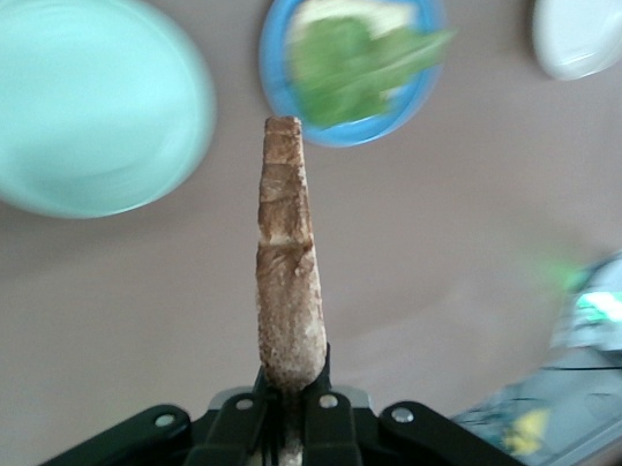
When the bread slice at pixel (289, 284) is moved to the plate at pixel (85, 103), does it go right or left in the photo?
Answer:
left
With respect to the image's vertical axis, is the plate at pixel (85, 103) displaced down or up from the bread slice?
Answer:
up
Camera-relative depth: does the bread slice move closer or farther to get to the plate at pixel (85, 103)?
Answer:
farther
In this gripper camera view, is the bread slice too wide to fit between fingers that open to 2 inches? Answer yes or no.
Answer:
No.
